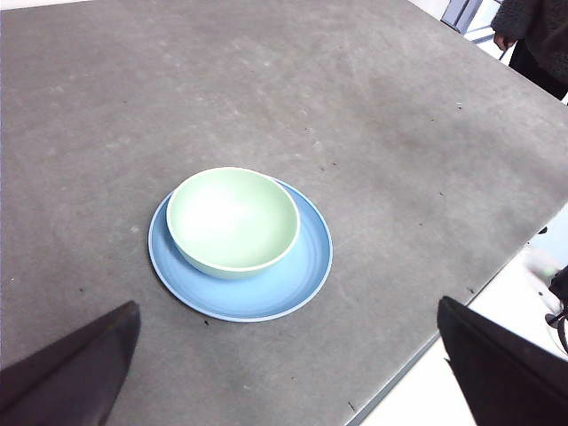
From the look of it, the plate seen at [302, 267] is 45.9 cm from the camera.
The forward offset of the bowl seen at [232, 217] from the gripper's fingertips along the approach axis is 34.8 cm.
Relative to the jaws, the side-to-side position of the bowl seen at [232, 217] is 7.1 cm left.
With the gripper as reference, the plate seen at [302, 267] sits to the right.
